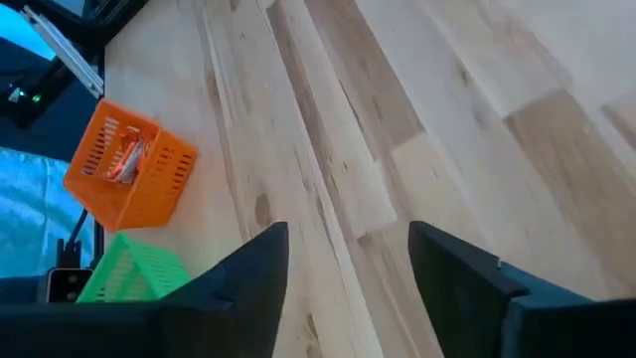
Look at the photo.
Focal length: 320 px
- the surface at (419, 244) camera distance (millimeters): 96
- the surface at (165, 23) camera distance (millimeters): 474
- the surface at (419, 98) camera distance (millimeters): 240
